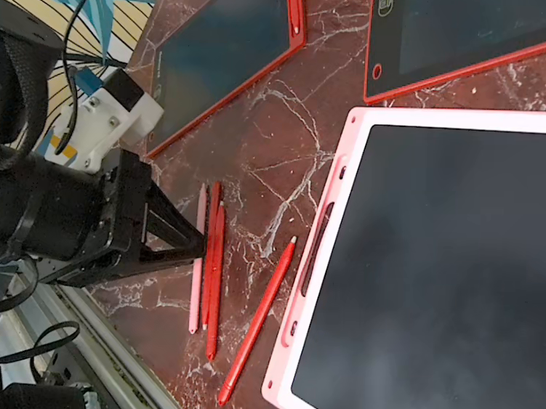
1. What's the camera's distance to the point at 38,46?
10.5 inches
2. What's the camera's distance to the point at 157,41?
24.3 inches
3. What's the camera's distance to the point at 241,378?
13.5 inches
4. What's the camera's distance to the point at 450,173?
10.4 inches
